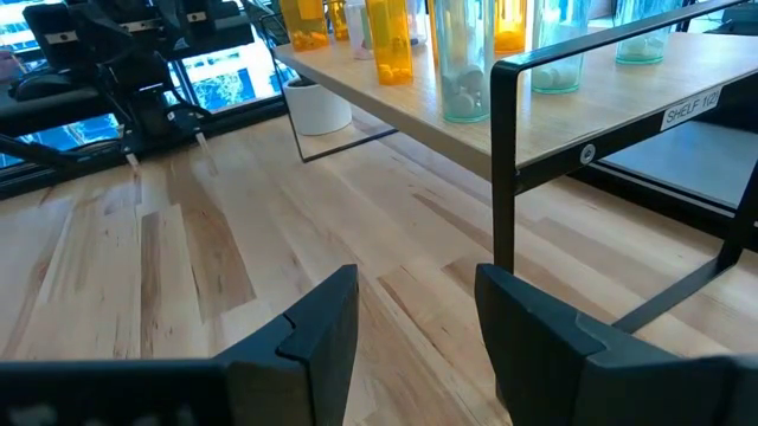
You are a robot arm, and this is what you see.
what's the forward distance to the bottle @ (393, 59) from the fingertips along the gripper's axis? 15.2 cm
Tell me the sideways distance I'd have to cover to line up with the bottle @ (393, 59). left by 0.6 cm
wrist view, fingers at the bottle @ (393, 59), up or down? up
